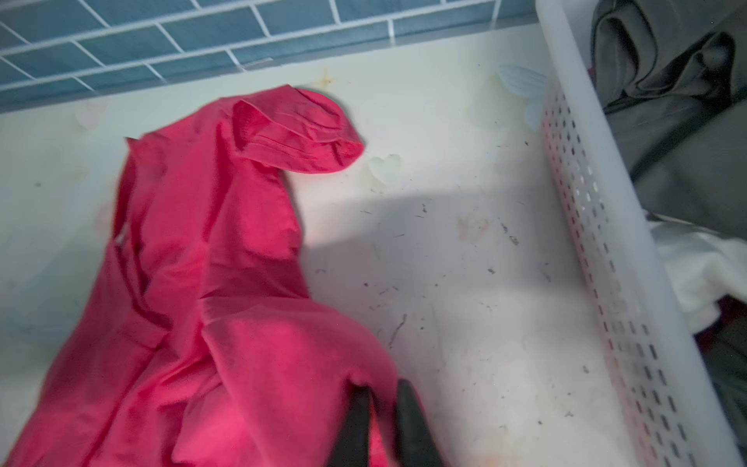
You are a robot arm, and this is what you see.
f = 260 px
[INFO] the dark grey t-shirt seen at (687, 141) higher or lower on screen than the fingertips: higher
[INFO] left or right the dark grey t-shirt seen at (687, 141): right
